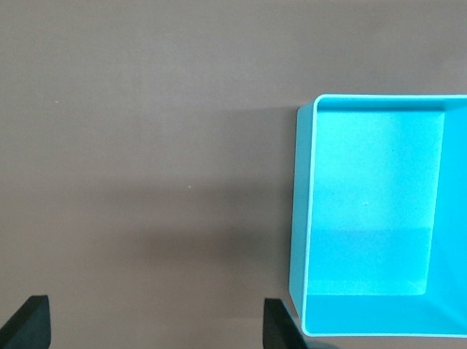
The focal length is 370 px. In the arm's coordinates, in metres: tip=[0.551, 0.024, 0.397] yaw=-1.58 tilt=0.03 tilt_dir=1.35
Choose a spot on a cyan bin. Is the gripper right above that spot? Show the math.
Cyan bin: at (301, 211)
Spot straight below the gripper: (182, 185)
Offset right in the picture ≈ 0.166 m
Offset up in the picture ≈ -0.031 m
Picture right, in the arm's axes = (cos(yaw), sin(yaw)) = (cos(-1.58), sin(-1.58)) = (-0.009, -1.000)
Picture up, in the arm's axes = (-sin(yaw), cos(yaw)) = (1.000, -0.009)
Move = offset right × picture right + offset up × picture up = 0.166 × (-0.009, -1.000) + (-0.031) × (1.000, -0.009) = (-0.032, -0.166) m
New position = tip + move = (0.551, 0.024) + (-0.032, -0.166) = (0.519, -0.142) m
Distance to move = √((-0.032)² + (-0.166)²) = 0.169 m
Lined up (within 0.02 m)? 0.169 ≥ 0.02, so no
